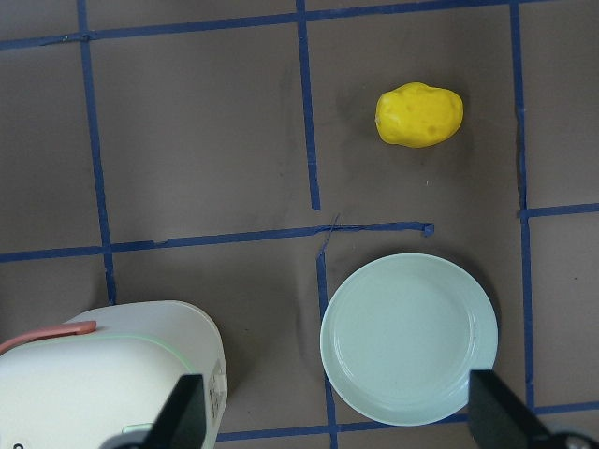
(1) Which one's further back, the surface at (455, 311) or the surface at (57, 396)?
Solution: The surface at (455, 311).
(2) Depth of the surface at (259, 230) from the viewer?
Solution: About 50.0 cm.
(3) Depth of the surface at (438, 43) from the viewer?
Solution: About 48.2 cm.
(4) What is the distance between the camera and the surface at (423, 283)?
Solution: About 49.7 cm.
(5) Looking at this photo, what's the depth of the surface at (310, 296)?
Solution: About 50.7 cm.
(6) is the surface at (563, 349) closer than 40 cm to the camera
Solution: Nope.
